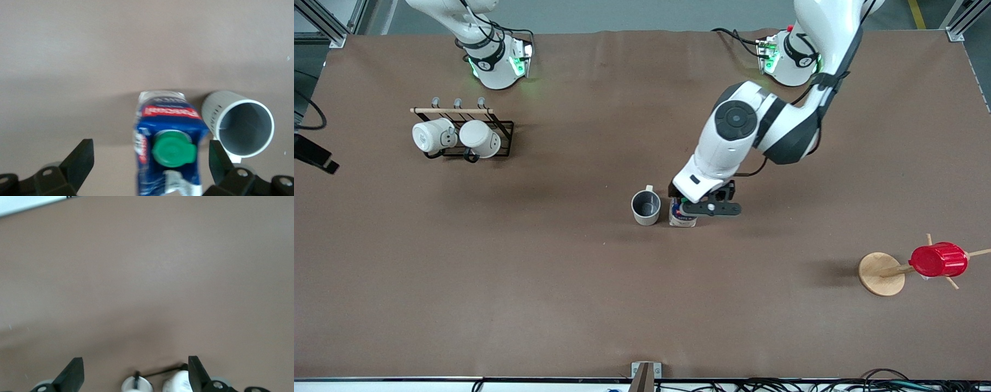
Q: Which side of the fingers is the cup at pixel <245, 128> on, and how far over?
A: right 14.4 cm
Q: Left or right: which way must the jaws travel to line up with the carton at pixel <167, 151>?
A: right
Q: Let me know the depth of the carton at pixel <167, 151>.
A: 16.3 cm
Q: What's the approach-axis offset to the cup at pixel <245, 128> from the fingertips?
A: 15.3 cm
